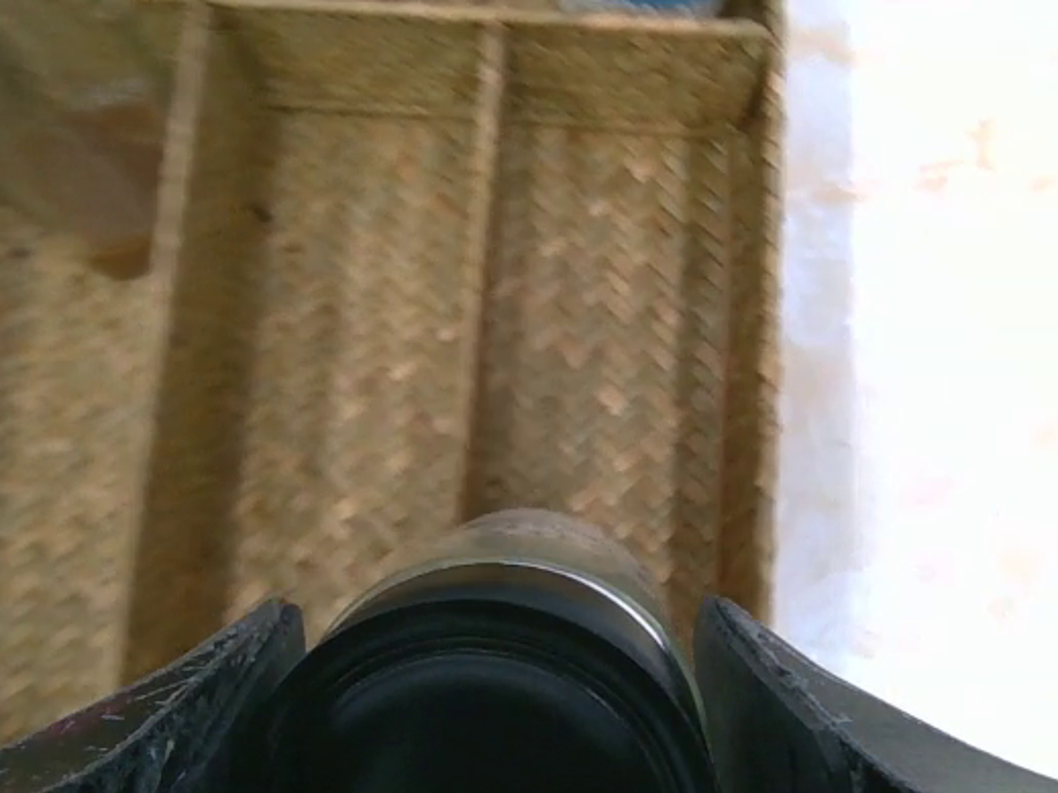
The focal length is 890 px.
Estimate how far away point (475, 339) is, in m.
0.253
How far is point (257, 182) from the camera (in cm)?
30.3
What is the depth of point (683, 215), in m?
0.305
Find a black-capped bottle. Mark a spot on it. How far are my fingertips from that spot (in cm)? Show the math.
Where the fingertips would meet: at (501, 617), depth ≈ 14.9 cm
Black-capped bottle: at (486, 775), depth ≈ 9.5 cm
Ahead = object depth − fingertip depth = 9.5 − 14.9 = -5.4 cm
Right of the fingertips ≈ 0.0 cm
Down from the fingertips ≈ 1.0 cm
Straight-line distance = √(ahead² + right² + down²) = √((-5.4)² + 0.0² + 1.0²) = 5.5 cm
